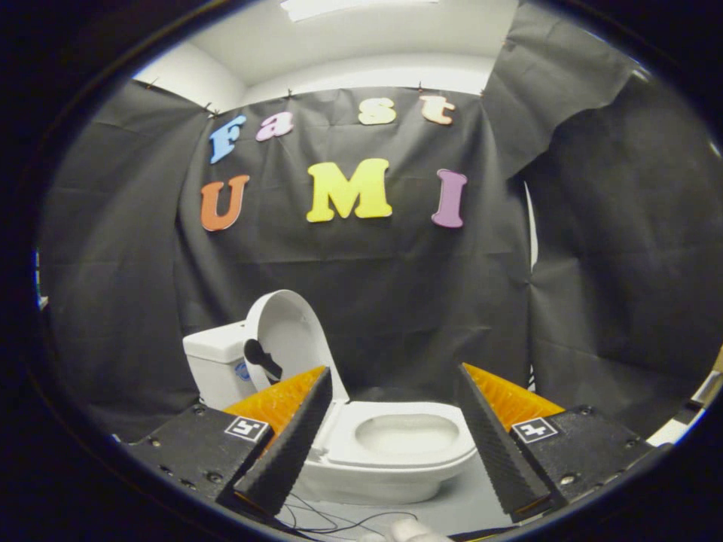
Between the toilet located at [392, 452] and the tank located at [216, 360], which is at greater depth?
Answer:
toilet
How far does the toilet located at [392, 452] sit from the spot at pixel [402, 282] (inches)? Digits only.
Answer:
32.4
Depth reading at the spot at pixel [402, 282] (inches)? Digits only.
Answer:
43.5
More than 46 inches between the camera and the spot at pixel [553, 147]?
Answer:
no
